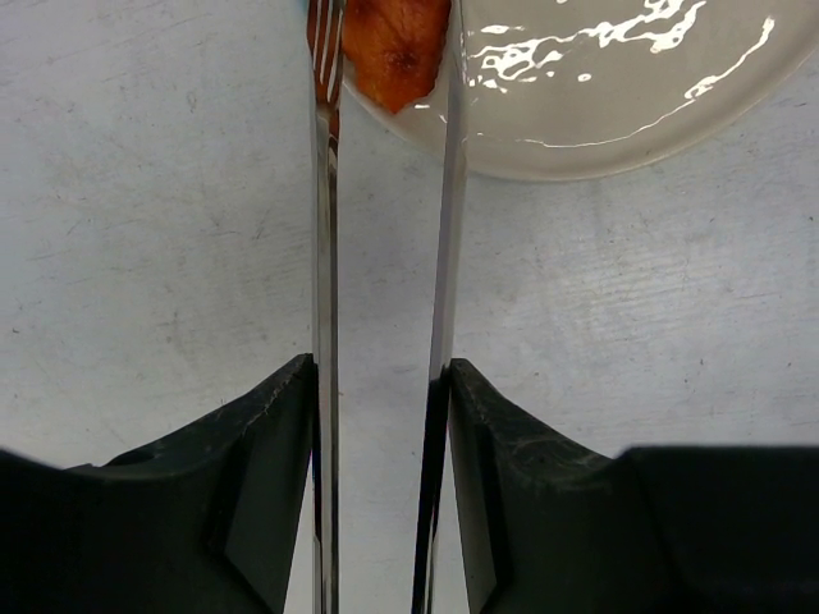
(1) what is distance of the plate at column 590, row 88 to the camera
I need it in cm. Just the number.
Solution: 18.7
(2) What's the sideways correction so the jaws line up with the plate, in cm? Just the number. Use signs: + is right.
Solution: +7.6
